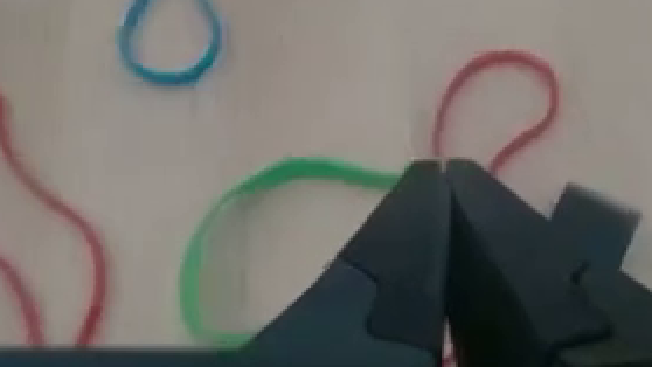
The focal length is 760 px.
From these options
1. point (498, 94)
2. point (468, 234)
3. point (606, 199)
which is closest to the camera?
point (468, 234)

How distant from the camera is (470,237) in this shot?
0.281 ft

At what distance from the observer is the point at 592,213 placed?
0.588 feet

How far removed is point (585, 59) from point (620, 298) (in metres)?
0.16

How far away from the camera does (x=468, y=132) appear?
7.95 inches

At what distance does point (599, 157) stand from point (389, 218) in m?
0.13

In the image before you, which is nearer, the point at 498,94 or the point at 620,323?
the point at 620,323

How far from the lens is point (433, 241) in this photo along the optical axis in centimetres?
8.3

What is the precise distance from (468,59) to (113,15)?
0.10 m

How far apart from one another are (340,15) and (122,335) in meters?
0.10

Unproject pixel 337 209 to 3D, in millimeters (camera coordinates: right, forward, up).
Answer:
(3, 194, -6)

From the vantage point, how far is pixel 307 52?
0.21 metres

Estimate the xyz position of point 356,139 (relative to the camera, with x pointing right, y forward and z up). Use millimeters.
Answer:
(8, 202, 12)

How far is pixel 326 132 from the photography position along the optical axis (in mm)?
203

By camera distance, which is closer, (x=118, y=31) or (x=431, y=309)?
(x=431, y=309)

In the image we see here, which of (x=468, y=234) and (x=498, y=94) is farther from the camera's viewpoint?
(x=498, y=94)

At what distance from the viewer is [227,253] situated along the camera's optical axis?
0.623 ft

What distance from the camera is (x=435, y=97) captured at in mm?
207

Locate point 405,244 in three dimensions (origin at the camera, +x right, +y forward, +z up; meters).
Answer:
(0.008, 0.081, -0.006)

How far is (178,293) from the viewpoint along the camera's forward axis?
0.19 metres

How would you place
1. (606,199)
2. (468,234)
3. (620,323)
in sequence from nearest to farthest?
(620,323), (468,234), (606,199)

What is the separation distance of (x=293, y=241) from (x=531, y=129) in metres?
0.07
